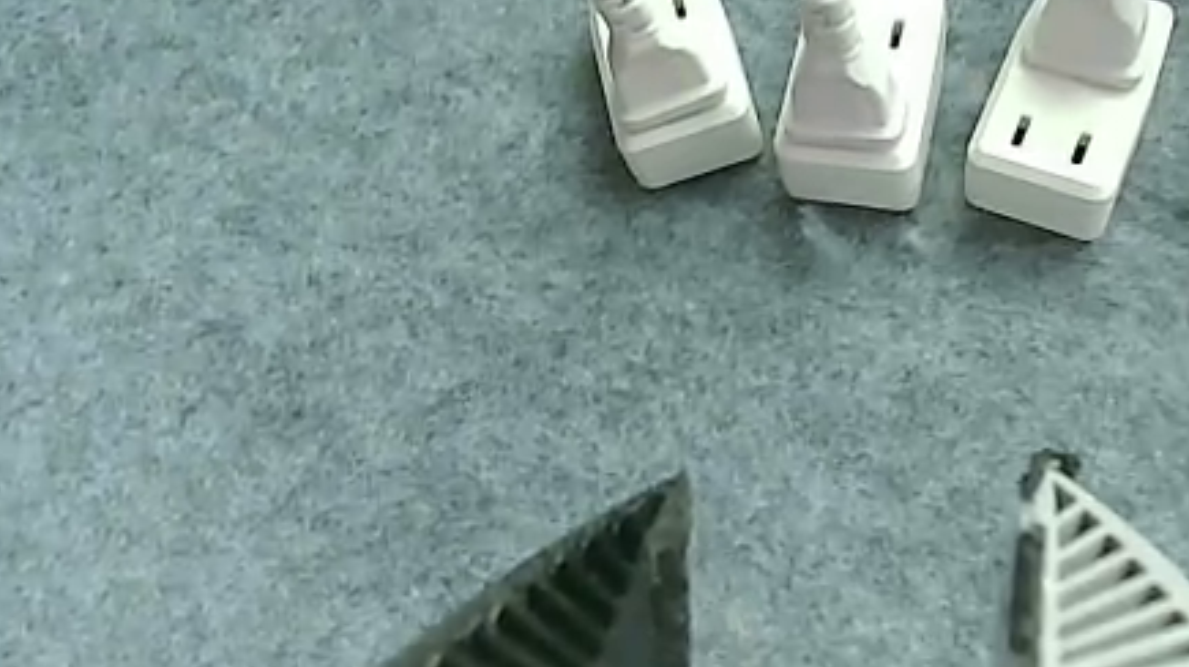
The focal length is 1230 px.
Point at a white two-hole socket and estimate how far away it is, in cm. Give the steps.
Position in the image: (1053, 140)
Opposite edges: (996, 80), (1141, 128)
Size in pixels = √((1141 − 996)² + (128 − 80)²) = 153 px
True size ≈ 2.9 cm
Distance = focal length × true size / size in pixels = 1230 × 2.9 / 153 = 23.3 cm
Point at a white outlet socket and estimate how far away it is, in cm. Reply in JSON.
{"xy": [712, 138], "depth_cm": 25.9}
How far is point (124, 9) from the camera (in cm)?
32.4
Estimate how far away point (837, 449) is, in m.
0.246
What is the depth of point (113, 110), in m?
0.313
